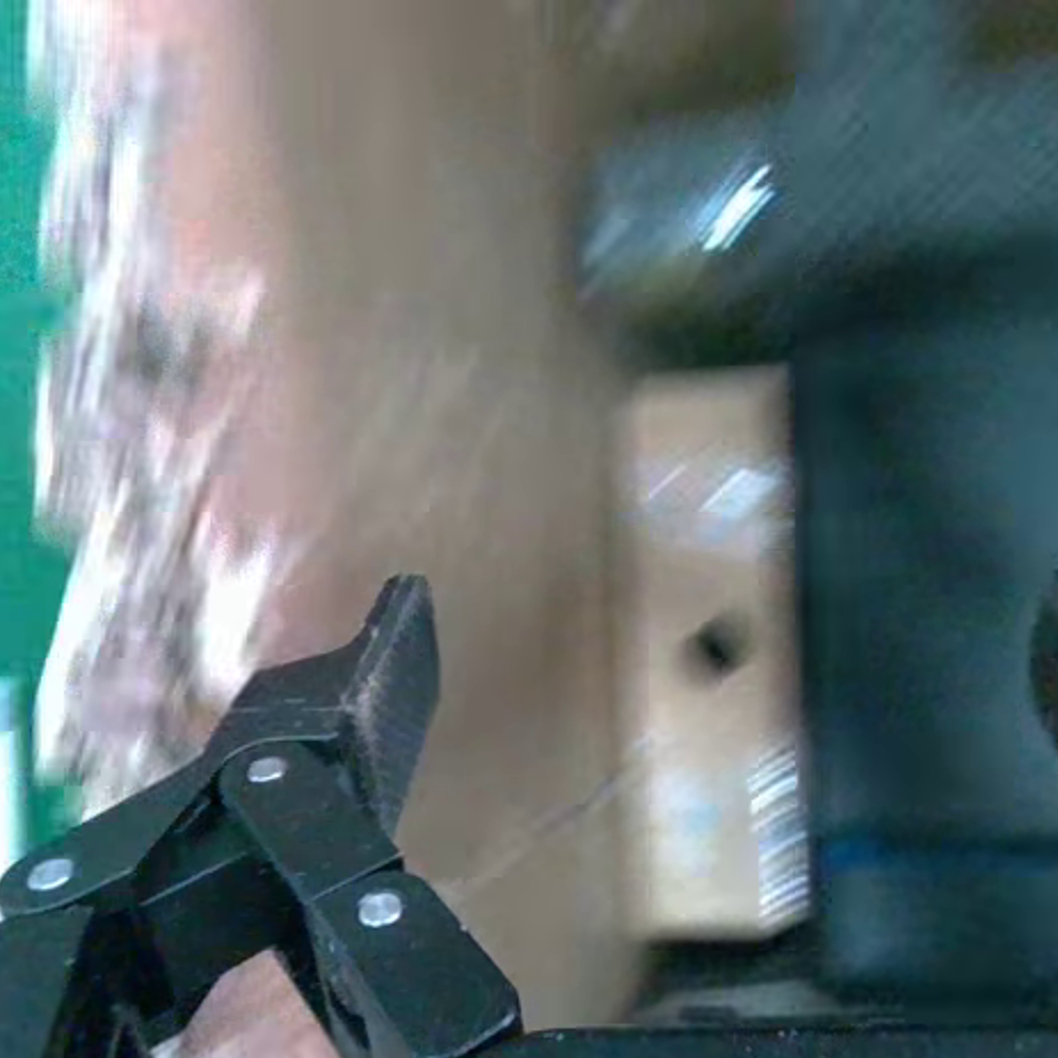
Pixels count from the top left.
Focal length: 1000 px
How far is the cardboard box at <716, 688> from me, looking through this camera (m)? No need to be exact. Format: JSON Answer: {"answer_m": 0.32}
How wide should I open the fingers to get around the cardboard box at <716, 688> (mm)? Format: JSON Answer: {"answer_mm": 53}
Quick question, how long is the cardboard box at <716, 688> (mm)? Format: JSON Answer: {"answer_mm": 182}
